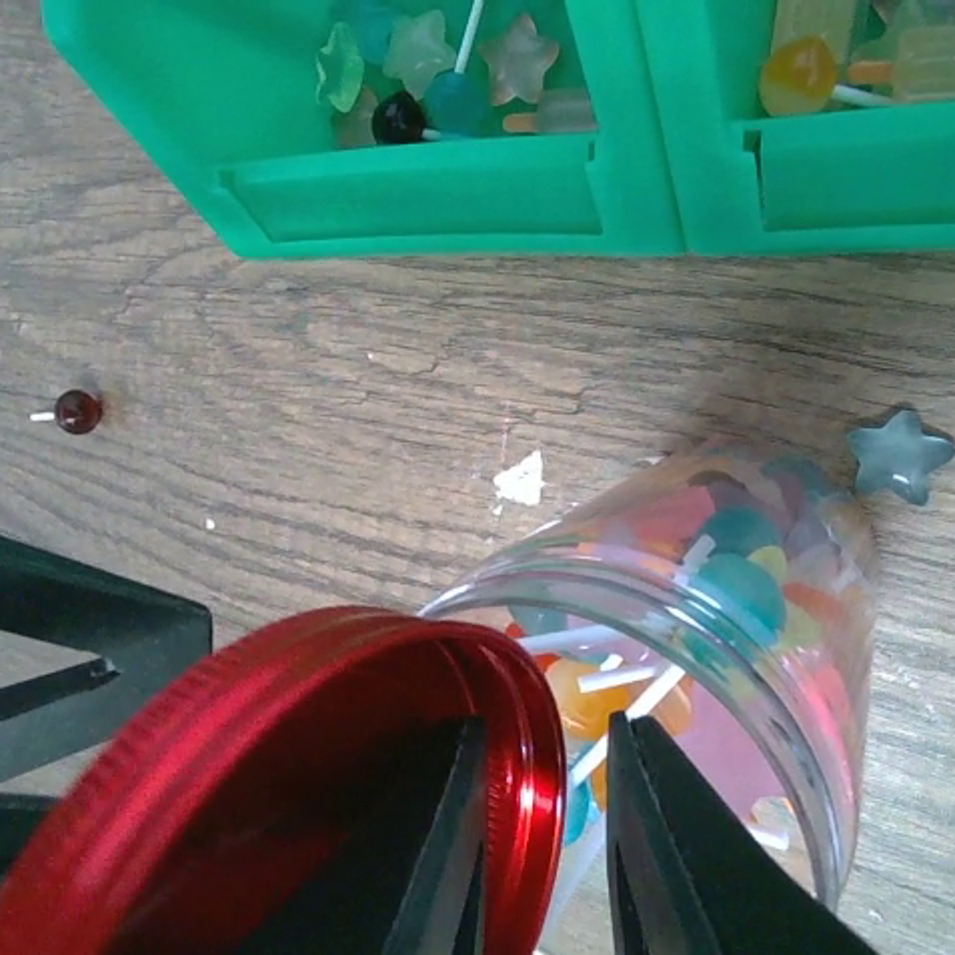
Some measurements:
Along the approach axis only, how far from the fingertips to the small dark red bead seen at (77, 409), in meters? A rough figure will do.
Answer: Around 0.19 meters.
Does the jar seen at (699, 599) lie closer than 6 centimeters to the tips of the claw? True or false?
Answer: True.
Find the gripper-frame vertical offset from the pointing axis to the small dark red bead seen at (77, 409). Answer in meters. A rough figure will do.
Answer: Down 0.02 meters.
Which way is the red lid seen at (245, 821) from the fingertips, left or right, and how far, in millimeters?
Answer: Left 28 millimeters.
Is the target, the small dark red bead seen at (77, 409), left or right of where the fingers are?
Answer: Left.
